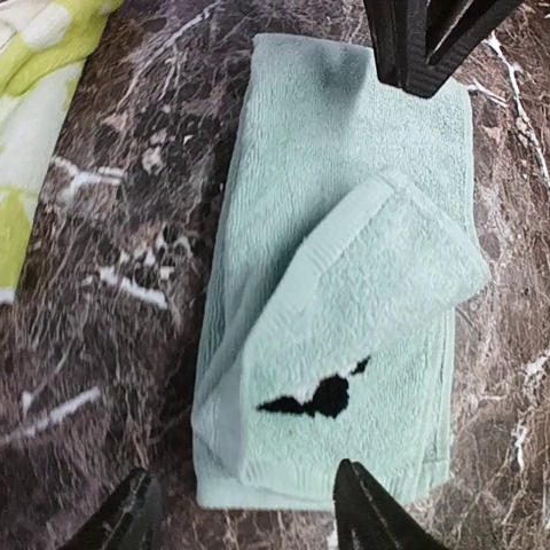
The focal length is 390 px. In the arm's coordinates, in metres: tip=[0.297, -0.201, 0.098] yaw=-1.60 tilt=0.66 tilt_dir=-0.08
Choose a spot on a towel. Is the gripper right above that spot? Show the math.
Towel: at (346, 262)
Where the gripper would land: (242, 449)
Error right in the image: about 0.041 m
Error up in the image: about 0.070 m
Image right, in the arm's axes = (cos(yaw), sin(yaw)) = (cos(-1.60), sin(-1.60)) = (-0.029, -1.000)
Image up, in the arm's axes = (-sin(yaw), cos(yaw)) = (1.000, -0.029)
Move = error right * image right + error up * image up = 0.041 * (-0.029, -1.000) + 0.070 * (1.000, -0.029) = (0.069, -0.043) m
Goal = tip + move = (0.297, -0.201) + (0.069, -0.043) = (0.366, -0.244) m
Distance to move = sqrt(0.069^2 + (-0.043)^2) = 0.081 m
Lined up (within 0.02 m)? 0.081 >= 0.02, so no
